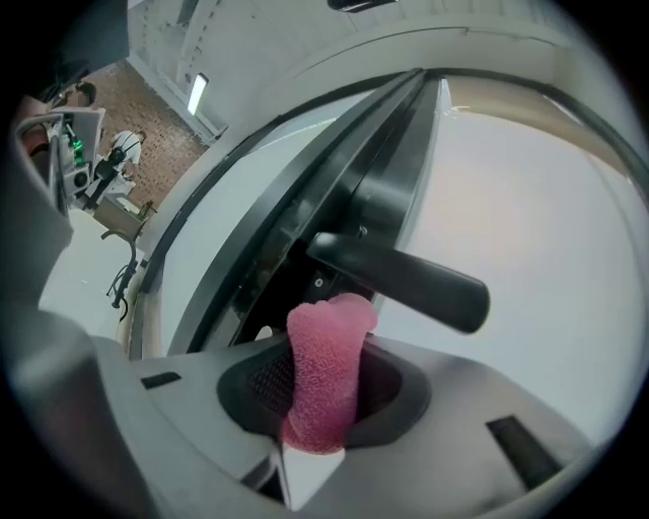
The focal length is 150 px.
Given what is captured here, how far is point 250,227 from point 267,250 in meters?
0.035

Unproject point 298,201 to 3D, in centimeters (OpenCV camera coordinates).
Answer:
(-3.0, -5.7, 15.6)

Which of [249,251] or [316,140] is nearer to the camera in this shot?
[249,251]

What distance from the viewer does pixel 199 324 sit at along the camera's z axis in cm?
12.0

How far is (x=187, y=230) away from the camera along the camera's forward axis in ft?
2.704

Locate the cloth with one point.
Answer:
[326, 370]

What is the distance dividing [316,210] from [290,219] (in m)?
0.028

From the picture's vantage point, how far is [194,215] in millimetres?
923

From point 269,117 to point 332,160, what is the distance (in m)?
2.000

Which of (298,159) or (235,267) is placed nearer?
(235,267)

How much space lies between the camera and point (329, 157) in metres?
0.176

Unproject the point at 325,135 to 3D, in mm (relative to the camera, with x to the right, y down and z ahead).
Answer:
(-2, -187, 204)

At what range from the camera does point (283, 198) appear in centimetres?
15.5

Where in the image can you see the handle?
(401, 276)

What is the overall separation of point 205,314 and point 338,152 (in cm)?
24.0

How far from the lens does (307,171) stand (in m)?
0.166

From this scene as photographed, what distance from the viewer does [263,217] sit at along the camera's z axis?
0.150m

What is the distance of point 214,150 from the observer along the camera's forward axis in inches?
60.09
